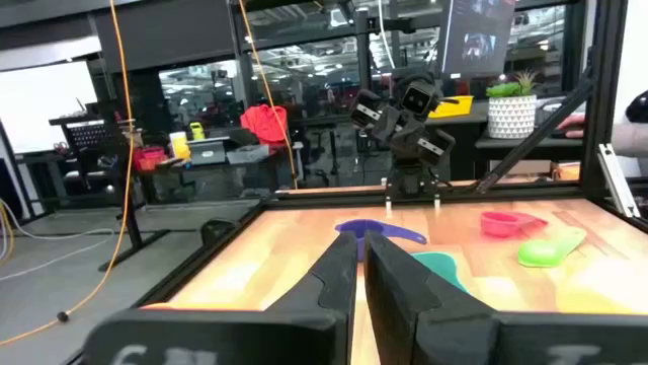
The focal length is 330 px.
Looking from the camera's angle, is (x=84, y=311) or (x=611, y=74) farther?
(x=84, y=311)

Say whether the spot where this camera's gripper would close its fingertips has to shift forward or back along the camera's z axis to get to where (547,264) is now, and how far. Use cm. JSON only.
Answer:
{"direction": "forward", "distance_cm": 34.4}

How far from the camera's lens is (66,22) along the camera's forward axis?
3.505m

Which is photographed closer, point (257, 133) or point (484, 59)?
point (484, 59)

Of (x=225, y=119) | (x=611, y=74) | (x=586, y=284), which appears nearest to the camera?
(x=586, y=284)

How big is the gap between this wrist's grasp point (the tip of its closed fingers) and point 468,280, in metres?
0.400

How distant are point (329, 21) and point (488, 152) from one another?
2970 mm

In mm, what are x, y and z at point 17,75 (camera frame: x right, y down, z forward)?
(-3357, -1198, 3530)

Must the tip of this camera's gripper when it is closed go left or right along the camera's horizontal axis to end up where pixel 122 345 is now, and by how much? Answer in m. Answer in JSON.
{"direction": "left", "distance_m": 0.033}

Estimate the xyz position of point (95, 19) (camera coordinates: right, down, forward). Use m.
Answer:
(-2.470, -1.773, 3.463)

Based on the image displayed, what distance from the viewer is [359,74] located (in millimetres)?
1258

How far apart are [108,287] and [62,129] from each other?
1.155 meters

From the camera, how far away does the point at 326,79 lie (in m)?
3.579

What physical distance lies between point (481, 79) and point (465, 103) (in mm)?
258

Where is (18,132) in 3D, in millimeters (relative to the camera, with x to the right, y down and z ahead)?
(-3470, -604, 3655)

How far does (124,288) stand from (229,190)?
161.6 cm

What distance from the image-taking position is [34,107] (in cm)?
358.6

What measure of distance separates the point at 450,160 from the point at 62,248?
12.093 feet

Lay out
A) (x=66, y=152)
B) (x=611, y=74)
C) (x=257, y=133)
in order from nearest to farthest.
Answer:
(x=611, y=74), (x=66, y=152), (x=257, y=133)

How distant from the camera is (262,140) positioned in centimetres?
292.7

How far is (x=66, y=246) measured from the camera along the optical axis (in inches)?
125.84

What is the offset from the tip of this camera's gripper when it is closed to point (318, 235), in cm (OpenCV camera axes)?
(-2.7, 7.9, 53.9)

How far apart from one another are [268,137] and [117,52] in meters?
2.051

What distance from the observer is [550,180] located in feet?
2.448

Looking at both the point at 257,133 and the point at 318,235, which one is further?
the point at 257,133

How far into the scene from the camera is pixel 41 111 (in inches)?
141.21

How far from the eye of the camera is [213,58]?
11.584ft
